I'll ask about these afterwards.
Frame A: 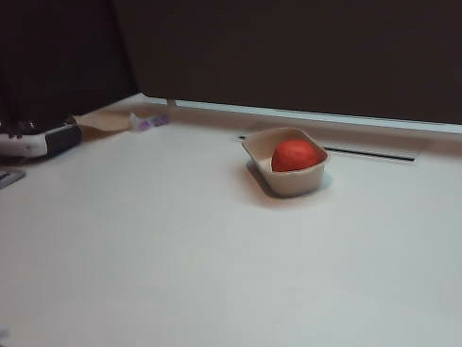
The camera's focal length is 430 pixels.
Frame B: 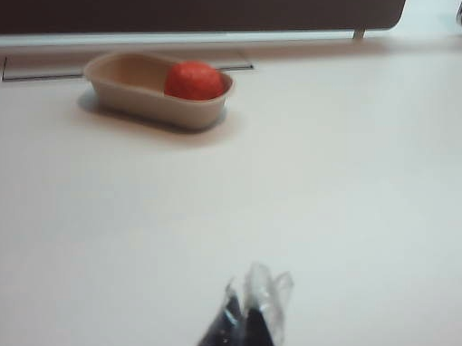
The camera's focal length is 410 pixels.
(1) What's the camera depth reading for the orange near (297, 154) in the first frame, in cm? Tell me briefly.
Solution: 63.9 centimetres.
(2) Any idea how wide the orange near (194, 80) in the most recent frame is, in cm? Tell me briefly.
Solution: It measures about 7.2 centimetres.
